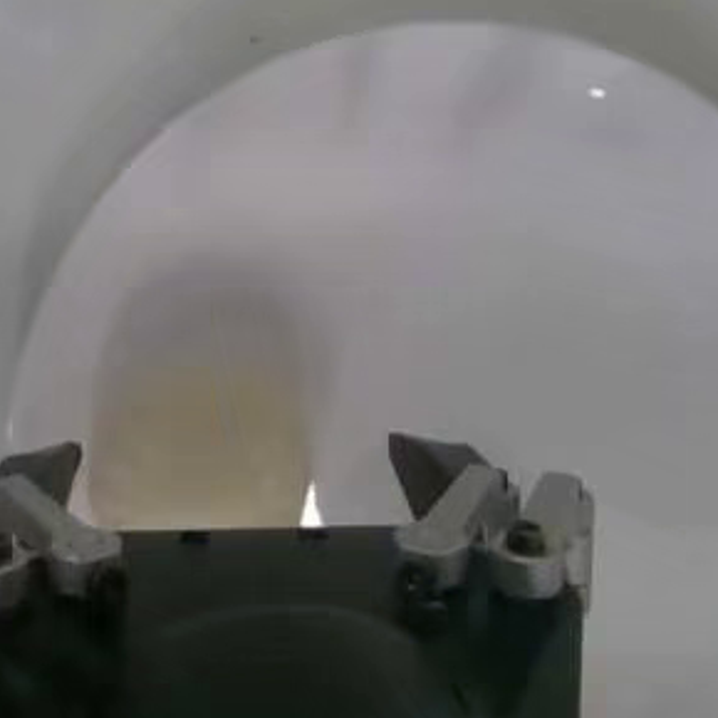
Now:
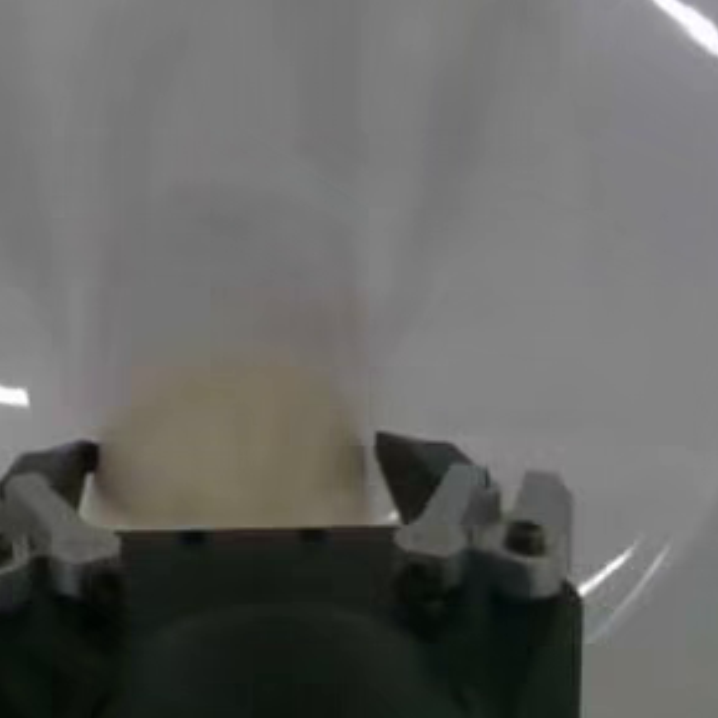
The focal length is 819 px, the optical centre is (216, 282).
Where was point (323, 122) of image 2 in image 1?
[519, 399]
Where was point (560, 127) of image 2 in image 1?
[712, 428]
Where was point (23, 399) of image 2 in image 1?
hidden
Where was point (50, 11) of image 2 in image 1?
[321, 290]
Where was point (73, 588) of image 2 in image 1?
on the gripper
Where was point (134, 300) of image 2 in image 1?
[353, 520]
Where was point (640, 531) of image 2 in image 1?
out of view
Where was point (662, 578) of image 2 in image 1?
out of view
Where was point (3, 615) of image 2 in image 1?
on the gripper
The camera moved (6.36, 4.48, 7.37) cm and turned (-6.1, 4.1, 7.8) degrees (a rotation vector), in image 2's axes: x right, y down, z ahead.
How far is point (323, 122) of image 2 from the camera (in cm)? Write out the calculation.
In image 1: (519, 399)
Lens distortion: small
Corrected for the turn = (519, 399) rotated by (6.1, -4.1, -7.8) degrees = (459, 273)
Shift in y = 273 - 122 = 151 px
Pixels from centre = 273 - 282 = -9 px
Depth = (focal length * move down - pixels from centre * move ahead) / shift = (819 * 4.48 - (-9) * 7.37) / 151 = (3669.12 - (-66.33)) / 151 = 3735.45 / 151 = 24.7 cm
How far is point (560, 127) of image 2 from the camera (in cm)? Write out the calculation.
In image 1: (712, 428)
Lens distortion: small
Corrected for the turn = (712, 428) rotated by (6.1, -4.1, -7.8) degrees = (640, 274)
Shift in y = 274 - 127 = 147 px
Pixels from centre = 274 - 282 = -8 px
Depth = (focal length * move down - pixels from centre * move ahead) / shift = (819 * 4.48 - (-8) * 7.37) / 147 = (3669.12 - (-58.96)) / 147 = 3728.08 / 147 = 25.4 cm
